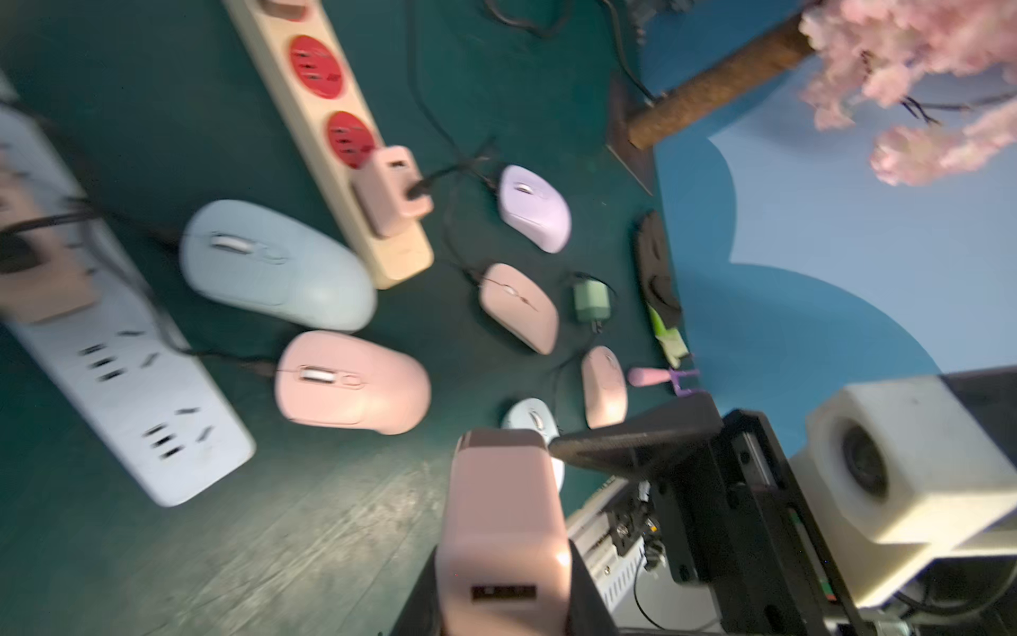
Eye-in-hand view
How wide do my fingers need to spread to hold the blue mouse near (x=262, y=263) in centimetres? Maybe 5.5 cm.
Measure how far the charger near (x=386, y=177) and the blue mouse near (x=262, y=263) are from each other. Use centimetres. About 8.5 cm.
